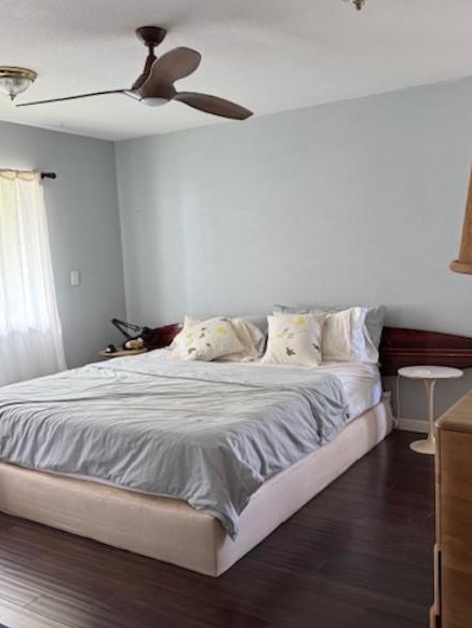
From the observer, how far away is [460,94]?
12.1 feet

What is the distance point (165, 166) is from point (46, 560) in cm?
347

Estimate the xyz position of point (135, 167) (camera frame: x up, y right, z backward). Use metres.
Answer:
(1.33, -0.91, -5.26)

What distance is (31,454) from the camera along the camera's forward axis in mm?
2932

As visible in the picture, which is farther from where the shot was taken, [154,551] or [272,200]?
[272,200]

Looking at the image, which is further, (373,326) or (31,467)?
(373,326)

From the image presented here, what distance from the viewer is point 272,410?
9.38 feet

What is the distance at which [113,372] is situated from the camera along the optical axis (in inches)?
155

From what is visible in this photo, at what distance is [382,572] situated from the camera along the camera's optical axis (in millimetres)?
2329

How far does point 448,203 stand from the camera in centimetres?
380

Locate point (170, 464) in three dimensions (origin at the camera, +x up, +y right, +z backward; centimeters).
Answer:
(-65, -28, -248)

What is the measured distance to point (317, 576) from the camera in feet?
7.65

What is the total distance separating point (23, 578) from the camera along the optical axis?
8.02 ft

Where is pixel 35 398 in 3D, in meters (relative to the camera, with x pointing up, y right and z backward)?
(-0.47, -1.12, -3.24)

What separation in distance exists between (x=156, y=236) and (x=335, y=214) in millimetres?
1766

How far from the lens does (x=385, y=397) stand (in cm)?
407

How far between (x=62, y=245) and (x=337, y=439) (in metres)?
2.85

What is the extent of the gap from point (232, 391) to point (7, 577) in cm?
143

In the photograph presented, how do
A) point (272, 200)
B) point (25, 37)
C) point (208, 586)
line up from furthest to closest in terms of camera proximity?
1. point (272, 200)
2. point (25, 37)
3. point (208, 586)

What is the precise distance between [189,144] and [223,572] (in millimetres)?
3596

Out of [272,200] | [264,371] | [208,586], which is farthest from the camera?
[272,200]

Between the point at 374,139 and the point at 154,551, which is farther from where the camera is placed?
the point at 374,139

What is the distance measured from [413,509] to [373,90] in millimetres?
2729
